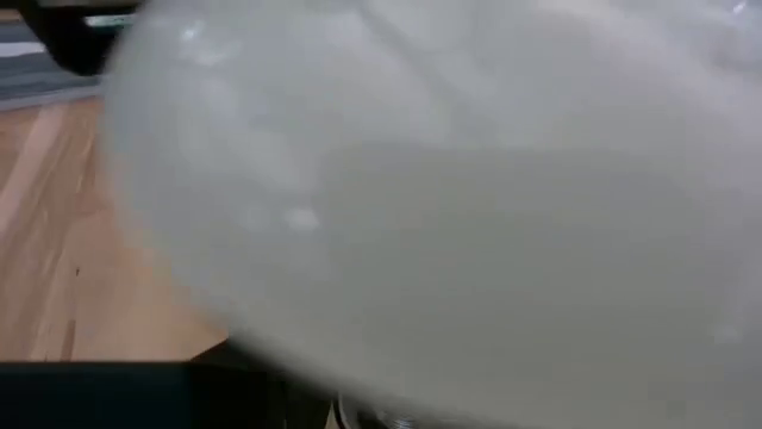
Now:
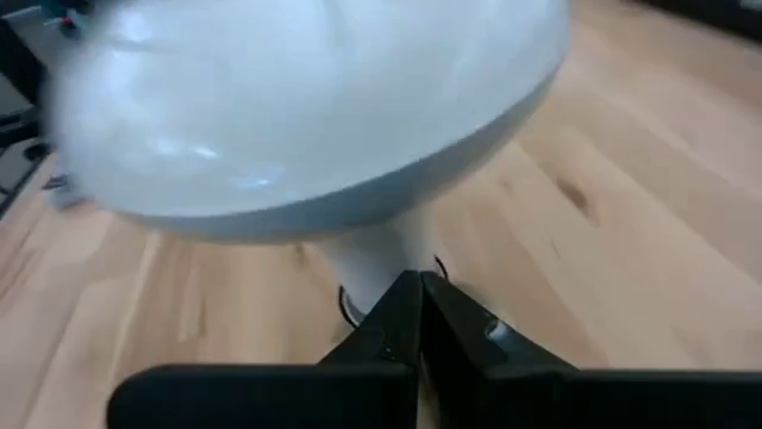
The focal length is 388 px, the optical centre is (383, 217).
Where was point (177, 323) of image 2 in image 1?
[26, 348]
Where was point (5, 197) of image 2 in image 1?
out of view
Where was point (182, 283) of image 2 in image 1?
[41, 288]
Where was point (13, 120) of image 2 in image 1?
out of view
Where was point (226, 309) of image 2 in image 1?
[105, 334]
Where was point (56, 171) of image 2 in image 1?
out of view
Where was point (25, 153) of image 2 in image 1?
out of view
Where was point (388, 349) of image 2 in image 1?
on the gripper
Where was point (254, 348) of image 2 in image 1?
hidden
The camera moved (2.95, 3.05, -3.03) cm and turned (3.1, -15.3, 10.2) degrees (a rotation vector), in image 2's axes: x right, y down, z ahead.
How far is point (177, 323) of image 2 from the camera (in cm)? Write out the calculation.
Match in image 1: (26, 348)
Lens distortion: small
With the camera's turn undone = (26, 348) rotated by (-3.1, 15.3, -10.2) degrees = (201, 392)
Parallax in y = 392 - 323 = 69 px
Pixels from centre = 392 - 217 = 175 px
Depth = (focal length · move down - pixels from centre · move ahead) / parallax = (388 · 3.05 - 175 · (-3.03)) / 69 = (1183.4 - (-530.25)) / 69 = 1713.65 / 69 = 24.8 cm
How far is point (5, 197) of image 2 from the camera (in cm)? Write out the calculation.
Match in image 1: out of view, so can't triangulate
Depth by eye ≈ 42.3 cm
